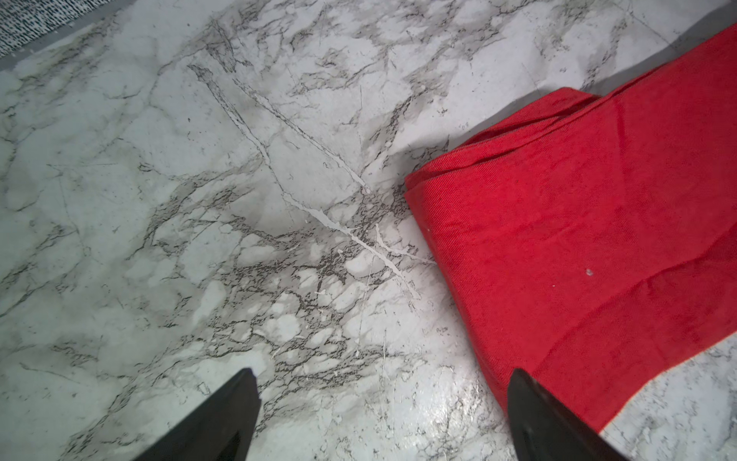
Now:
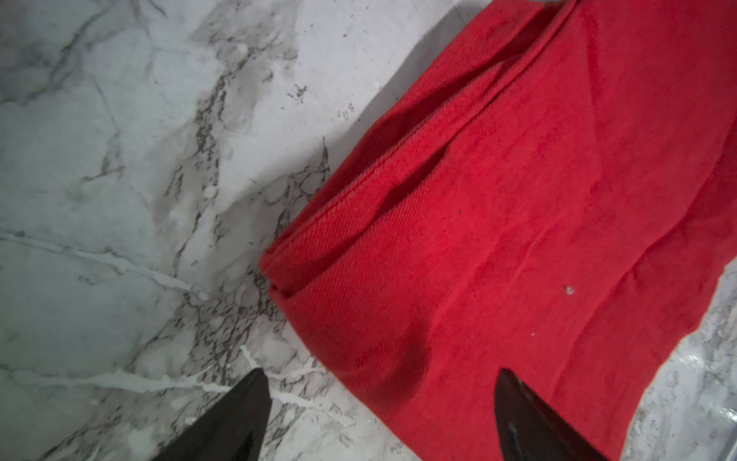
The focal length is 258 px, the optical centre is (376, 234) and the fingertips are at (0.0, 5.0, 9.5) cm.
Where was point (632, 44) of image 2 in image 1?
[654, 127]
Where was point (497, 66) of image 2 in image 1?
[555, 117]
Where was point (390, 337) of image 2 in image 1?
[464, 222]
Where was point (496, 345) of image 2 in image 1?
[524, 278]
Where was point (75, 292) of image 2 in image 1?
[319, 168]
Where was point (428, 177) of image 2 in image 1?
[503, 156]
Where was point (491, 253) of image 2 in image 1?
[533, 221]
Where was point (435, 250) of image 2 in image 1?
[498, 196]
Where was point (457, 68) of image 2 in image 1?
[532, 115]
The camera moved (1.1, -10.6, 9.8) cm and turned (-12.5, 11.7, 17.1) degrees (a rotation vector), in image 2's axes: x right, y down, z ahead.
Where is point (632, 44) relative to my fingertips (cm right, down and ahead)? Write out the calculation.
In image 1: (654, 127)
Lens distortion: small
Without the rotation = (654, 127) rotated by (12.5, -11.7, -17.1) degrees = (542, 9)
Parallax in x = 542 - 632 = -90 px
Pixels from centre = 542 - 376 = 166 px
Depth = (focal length * move right - pixels from centre * move ahead) / parallax = (258 * 1.1 - 166 * 9.8) / (-90) = (283.8 - 1626.8) / (-90) = -1343 / (-90) = 14.9 cm
Right of the camera: about 14.8 cm
Down from the camera: about -10.3 cm
From the fingertips = (right, down, depth) - fingertips = (14.8, -10.3, 14.9) - (0.0, 5.0, 9.5) = (14.8, -15.3, 5.4) cm
Between the fingers? no
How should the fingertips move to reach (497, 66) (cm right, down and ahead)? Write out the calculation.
In image 1: (555, 117)
Lens distortion: small, but non-square pixels can throw off triangulation
Depth by eye: about 12.9 cm
Right of the camera: about 6.1 cm
Down from the camera: about -7.9 cm
From the fingertips = (right, down, depth) - fingertips = (6.1, -7.9, 12.9) - (0.0, 5.0, 9.5) = (6.1, -12.9, 3.4) cm
Between the fingers? no
